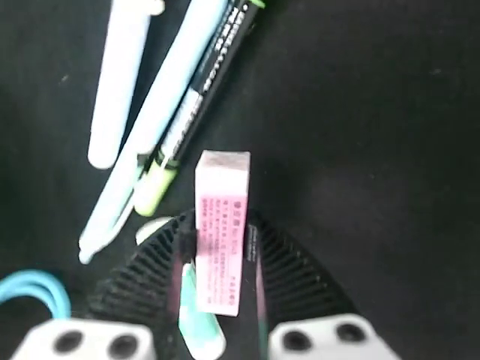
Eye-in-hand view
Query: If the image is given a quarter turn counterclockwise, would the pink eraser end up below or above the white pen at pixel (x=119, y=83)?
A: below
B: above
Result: B: above
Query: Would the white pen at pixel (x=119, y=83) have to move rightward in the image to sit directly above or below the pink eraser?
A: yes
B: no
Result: A: yes
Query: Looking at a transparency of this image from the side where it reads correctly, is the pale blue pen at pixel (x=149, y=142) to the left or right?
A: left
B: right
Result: A: left
